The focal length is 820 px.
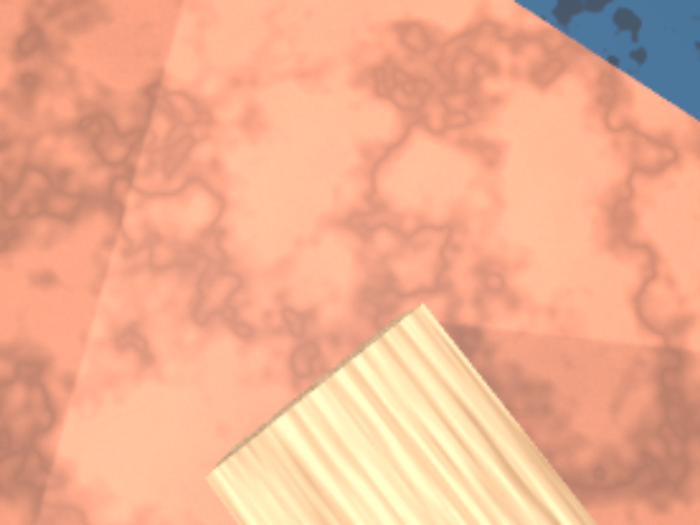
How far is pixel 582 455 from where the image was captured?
0.181 meters

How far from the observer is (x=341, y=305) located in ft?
0.598

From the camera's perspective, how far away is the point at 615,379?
183 mm

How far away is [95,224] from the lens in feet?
0.597

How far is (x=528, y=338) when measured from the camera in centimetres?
18.3

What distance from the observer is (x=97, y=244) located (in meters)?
0.181

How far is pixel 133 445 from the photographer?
6.96 inches

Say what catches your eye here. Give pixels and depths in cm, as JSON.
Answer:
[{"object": "block", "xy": [399, 503], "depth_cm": 13.4}]

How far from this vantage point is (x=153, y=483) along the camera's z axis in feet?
0.578
